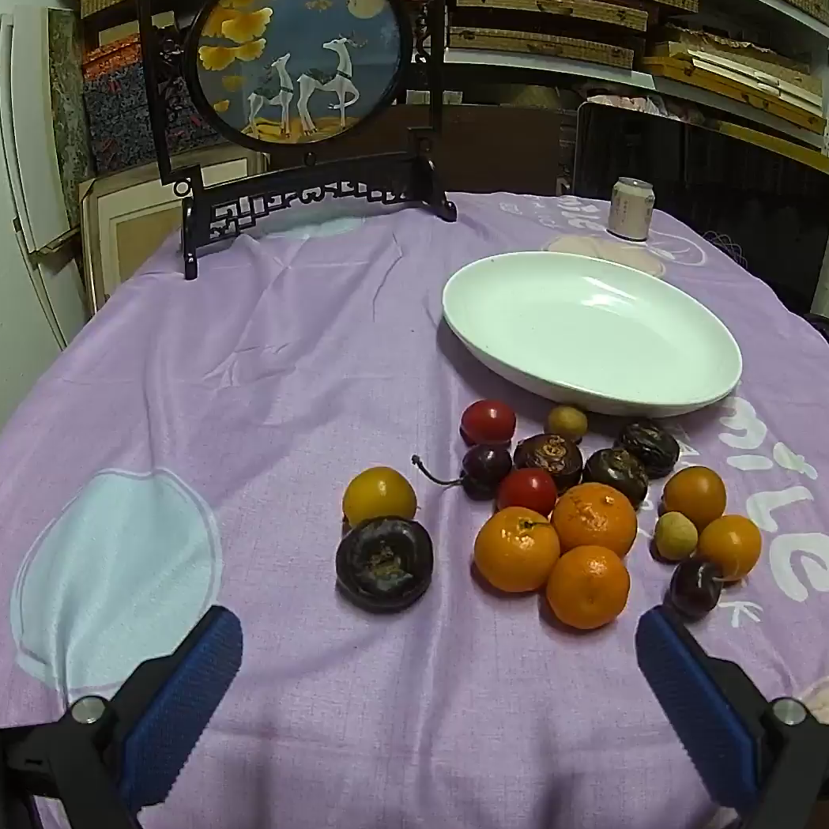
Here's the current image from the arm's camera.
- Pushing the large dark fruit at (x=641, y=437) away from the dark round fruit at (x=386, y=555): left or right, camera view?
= right
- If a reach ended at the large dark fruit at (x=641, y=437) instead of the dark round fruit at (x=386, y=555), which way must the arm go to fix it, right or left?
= left
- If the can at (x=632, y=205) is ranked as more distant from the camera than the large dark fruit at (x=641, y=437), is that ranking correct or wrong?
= correct
